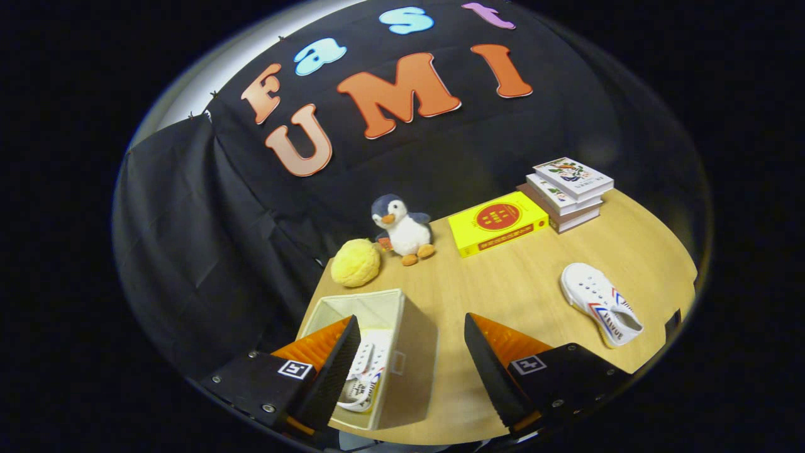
Does the penguin toy span more than 30 cm in width? (Y/N)
=> N
I need the yellow plush ball at the yellow book. Do I move it left or right in the picture?
=> right
Which 3D move takes the penguin toy near [402, 229] to the yellow plush ball near [356, 262], stated as camera left/right, up/down and forward/back distances? (in centimeters)
=> 12.9 left; 10.5 down; 1.0 back
